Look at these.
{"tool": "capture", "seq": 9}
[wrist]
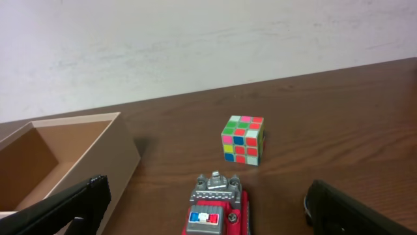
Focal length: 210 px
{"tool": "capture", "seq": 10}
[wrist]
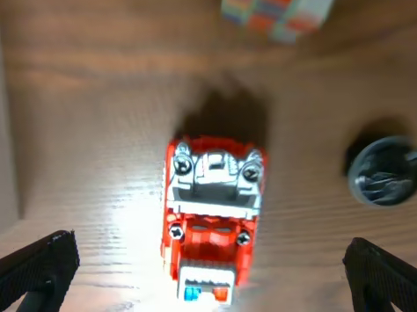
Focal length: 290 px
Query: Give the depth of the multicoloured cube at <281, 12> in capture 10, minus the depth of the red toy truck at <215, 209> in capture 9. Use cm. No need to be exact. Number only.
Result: -4
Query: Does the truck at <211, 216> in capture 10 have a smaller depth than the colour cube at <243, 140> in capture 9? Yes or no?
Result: Yes.
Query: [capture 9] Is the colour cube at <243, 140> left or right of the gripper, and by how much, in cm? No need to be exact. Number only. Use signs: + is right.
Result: 5
